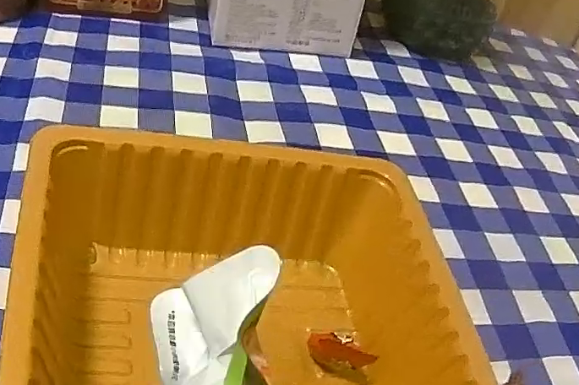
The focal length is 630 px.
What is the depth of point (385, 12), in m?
0.61
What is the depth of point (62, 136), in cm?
31.6
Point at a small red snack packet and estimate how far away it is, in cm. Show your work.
Position in the image: (336, 353)
Endpoints: (309, 352), (369, 352)
Size in the image = 369 − 309 = 60 px
True size ≈ 3.1 cm
Distance = focal length × true size ÷ size in the image = 630 × 3.1 ÷ 60 = 32.5 cm
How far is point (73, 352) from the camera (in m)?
0.30
